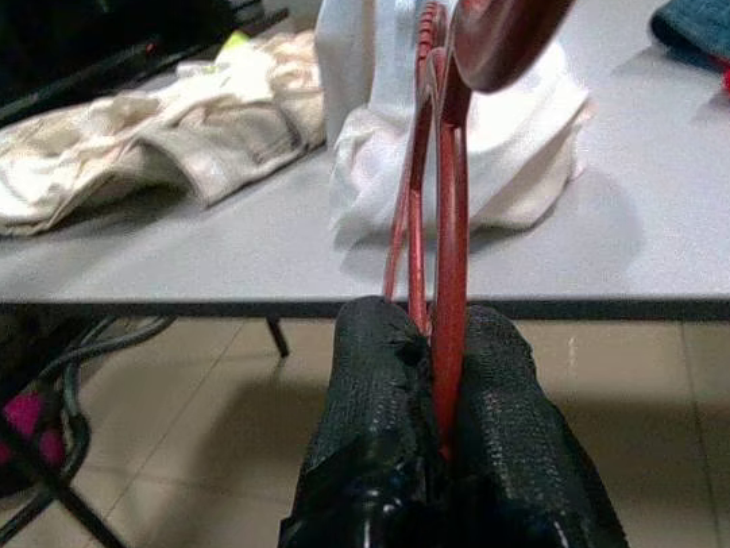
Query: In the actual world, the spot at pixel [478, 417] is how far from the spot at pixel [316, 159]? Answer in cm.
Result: Roughly 40.7 cm.
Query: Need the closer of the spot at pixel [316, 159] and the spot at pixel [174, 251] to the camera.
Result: It looks like the spot at pixel [174, 251] is nearer.
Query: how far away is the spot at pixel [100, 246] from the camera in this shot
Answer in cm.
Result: Looks like 41.9 cm.
